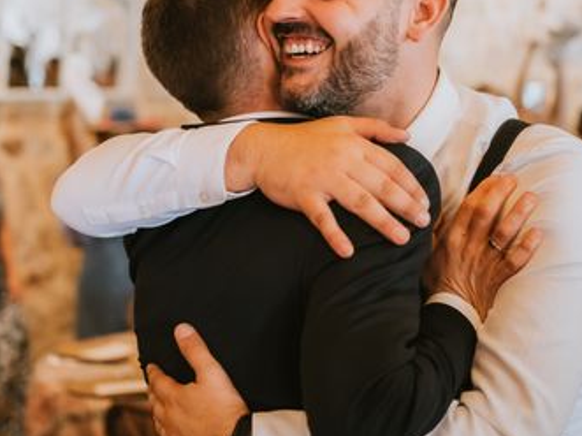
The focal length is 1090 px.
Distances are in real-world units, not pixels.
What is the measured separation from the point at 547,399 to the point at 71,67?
4618 millimetres

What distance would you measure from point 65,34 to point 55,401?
2.83 meters

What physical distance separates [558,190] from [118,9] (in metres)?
4.77

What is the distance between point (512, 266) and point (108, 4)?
479 centimetres

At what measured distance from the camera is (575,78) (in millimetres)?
9991

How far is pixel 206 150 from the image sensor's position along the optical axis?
4.17 ft

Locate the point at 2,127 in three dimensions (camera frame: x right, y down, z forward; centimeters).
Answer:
(-141, -45, 539)

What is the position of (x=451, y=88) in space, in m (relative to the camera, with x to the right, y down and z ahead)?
(0.23, -0.19, 1.57)

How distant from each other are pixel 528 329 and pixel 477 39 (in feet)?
24.9

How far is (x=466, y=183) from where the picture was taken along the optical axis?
142cm

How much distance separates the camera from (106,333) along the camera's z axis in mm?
4756

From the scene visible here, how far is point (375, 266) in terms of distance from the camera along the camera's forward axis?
45.0 inches

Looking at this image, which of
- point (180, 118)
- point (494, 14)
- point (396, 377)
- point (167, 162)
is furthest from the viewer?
point (494, 14)

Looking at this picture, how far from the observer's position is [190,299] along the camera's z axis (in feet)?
4.07

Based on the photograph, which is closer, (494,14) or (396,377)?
(396,377)

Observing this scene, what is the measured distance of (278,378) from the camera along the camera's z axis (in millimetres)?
1233

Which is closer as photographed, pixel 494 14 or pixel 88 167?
pixel 88 167

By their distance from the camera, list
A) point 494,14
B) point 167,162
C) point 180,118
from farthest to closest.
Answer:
point 494,14, point 180,118, point 167,162

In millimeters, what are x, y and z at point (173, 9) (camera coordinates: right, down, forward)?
(-146, -259, 1353)

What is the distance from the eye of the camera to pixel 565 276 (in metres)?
1.25

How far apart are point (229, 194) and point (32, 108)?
4430 mm

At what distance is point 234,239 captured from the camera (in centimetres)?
123

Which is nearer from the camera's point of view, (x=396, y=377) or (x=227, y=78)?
(x=396, y=377)
